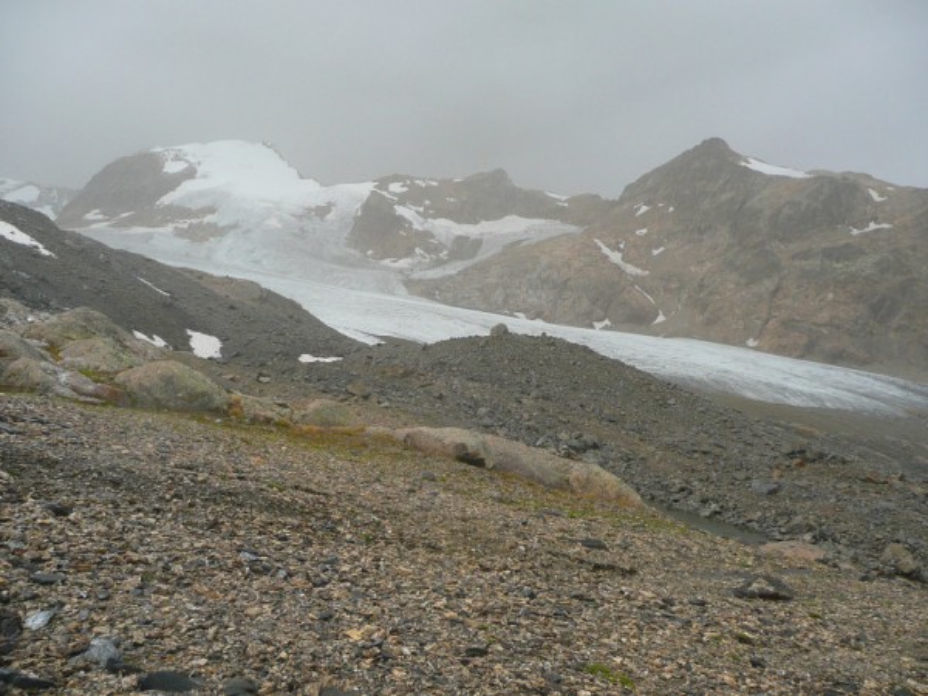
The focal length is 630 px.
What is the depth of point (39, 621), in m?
6.824
